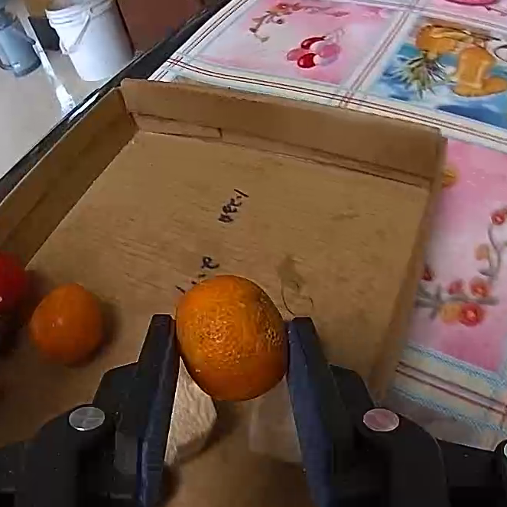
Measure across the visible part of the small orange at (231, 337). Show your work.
Physical span ≈ 3.3 cm
Edges: (219, 275), (245, 401)
Span in pixels = √((245 − 219)² + (401 − 275)²) = 129 px
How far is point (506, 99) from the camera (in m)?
0.261
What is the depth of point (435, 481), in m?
0.061
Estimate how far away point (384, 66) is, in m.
0.308
